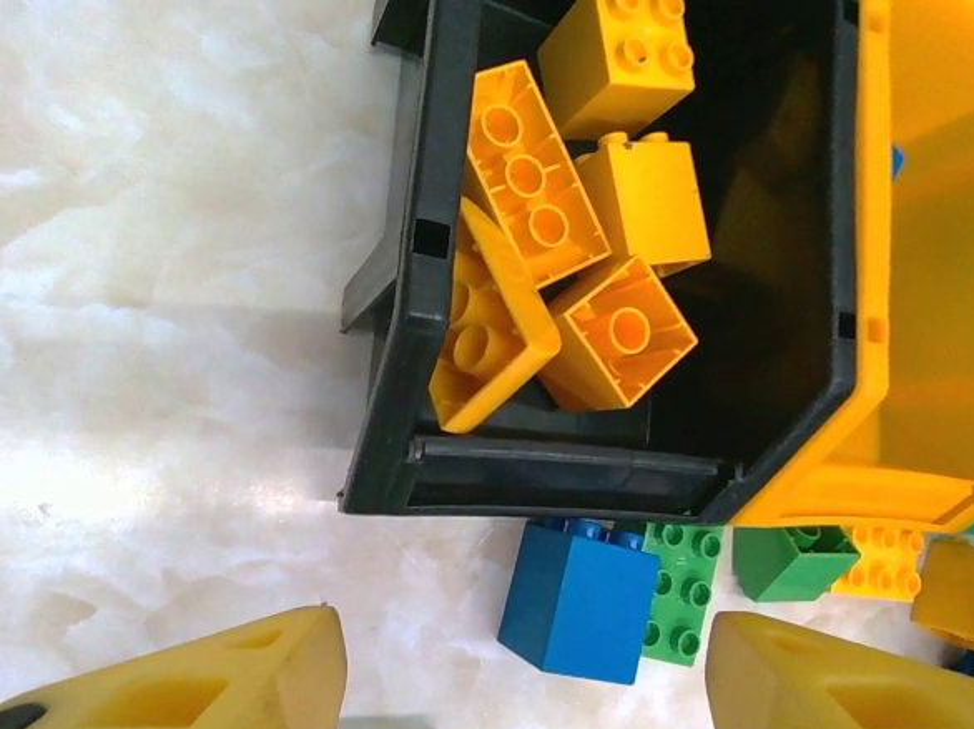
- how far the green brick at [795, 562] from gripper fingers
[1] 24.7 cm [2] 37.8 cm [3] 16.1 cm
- 3
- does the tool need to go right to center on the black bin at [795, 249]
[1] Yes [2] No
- 1
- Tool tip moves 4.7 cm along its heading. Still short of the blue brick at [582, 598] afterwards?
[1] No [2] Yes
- 2
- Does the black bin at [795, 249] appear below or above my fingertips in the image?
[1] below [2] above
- 2
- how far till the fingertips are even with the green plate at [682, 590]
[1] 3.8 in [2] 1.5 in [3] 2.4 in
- 1
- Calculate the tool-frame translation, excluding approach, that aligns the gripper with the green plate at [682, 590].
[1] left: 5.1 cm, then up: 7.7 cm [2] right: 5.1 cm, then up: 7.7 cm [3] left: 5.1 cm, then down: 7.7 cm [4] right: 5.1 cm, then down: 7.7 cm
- 4
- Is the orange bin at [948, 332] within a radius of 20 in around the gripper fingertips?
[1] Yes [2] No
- 1
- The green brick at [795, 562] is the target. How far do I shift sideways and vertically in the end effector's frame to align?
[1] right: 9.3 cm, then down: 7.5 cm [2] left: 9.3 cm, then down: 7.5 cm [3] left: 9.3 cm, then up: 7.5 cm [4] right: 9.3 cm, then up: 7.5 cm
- 1
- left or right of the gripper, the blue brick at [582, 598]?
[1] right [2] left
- 1
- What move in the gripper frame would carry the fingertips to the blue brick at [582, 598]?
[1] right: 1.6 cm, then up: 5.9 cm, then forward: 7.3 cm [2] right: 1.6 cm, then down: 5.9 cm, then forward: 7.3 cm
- 2
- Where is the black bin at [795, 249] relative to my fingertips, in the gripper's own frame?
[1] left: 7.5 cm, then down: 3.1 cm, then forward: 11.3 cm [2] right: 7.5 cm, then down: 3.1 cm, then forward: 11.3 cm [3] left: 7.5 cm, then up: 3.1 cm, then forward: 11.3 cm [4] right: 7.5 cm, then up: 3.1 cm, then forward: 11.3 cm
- 4
